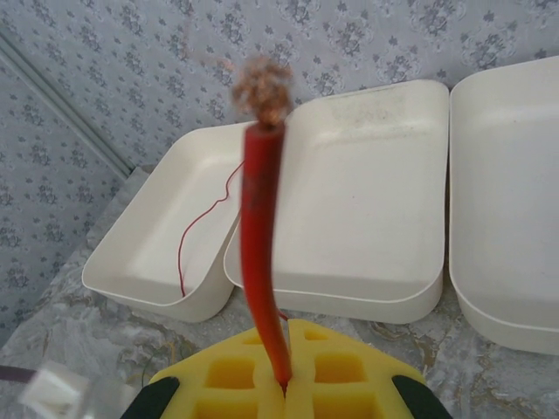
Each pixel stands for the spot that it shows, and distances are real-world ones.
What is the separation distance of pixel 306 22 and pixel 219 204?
1.088ft

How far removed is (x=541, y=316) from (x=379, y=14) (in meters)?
0.405

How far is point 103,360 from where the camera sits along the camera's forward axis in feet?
1.648

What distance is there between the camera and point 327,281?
0.434m

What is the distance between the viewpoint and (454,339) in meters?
0.338

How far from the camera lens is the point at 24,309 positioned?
27.94 inches

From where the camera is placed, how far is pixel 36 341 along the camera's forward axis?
591 mm

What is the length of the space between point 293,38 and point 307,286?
1.209 feet

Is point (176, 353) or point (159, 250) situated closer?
point (176, 353)

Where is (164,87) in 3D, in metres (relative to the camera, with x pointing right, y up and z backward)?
(-0.229, 0.241, -0.670)

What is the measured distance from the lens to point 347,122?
1.967 feet

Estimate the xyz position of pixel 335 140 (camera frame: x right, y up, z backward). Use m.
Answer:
(0.099, 0.126, -0.613)

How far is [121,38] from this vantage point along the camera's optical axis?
1.995 feet

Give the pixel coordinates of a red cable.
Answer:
[262, 236]

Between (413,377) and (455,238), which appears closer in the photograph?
(413,377)

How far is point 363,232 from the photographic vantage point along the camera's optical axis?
0.460 metres

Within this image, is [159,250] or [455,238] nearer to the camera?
[455,238]

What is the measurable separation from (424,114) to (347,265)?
0.278 meters
